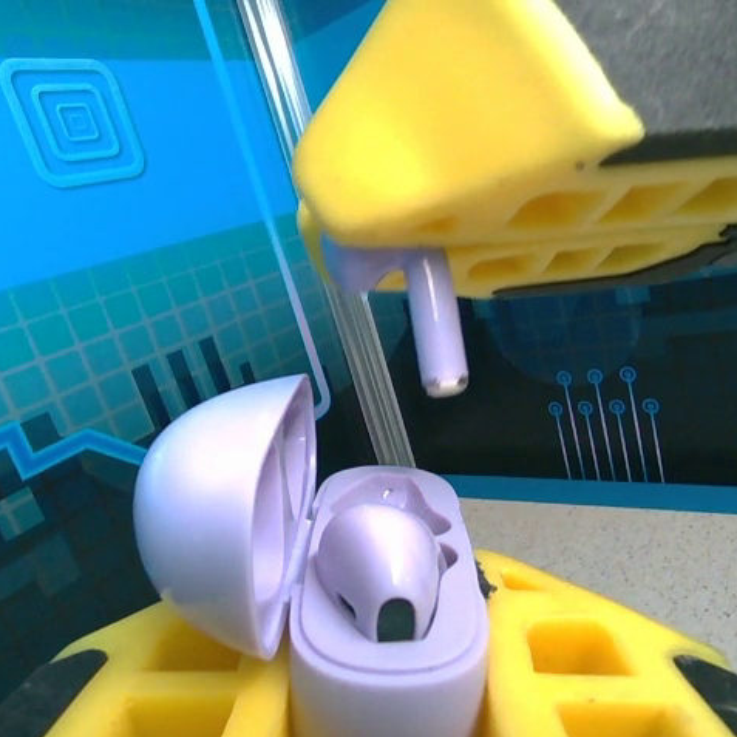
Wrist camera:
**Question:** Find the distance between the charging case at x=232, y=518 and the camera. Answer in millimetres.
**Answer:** Maybe 53 mm.

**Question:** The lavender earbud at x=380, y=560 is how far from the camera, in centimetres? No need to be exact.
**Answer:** That's 6 cm.

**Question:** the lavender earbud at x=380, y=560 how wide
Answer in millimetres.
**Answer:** 13 mm or so.

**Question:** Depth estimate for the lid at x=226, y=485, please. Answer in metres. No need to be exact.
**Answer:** Estimated at 0.05 m.

